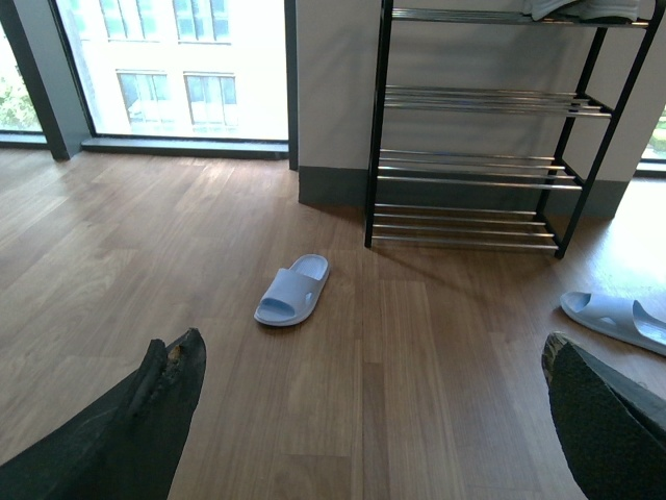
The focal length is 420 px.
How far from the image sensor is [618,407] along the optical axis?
0.244 feet

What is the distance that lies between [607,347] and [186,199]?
1175 mm

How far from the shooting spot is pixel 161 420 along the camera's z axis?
78 mm

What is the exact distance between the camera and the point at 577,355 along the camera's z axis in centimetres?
8.7

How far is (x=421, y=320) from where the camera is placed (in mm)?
863

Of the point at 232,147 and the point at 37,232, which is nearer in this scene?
the point at 37,232

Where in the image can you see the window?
[177,63]

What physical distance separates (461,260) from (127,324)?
2.547 ft

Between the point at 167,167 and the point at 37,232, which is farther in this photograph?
the point at 167,167

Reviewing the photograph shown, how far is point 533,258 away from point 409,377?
0.53m

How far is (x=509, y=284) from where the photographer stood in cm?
96.6

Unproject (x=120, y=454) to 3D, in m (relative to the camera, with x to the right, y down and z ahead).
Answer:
(-0.034, 0.032, 0.067)

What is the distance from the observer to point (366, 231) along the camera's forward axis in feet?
3.55

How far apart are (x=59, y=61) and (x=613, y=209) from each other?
198.5 cm

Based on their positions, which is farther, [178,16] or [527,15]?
[178,16]

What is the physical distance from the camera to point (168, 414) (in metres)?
0.08

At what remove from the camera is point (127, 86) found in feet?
5.66

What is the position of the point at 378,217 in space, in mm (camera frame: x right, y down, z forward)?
(134, -114, 1219)
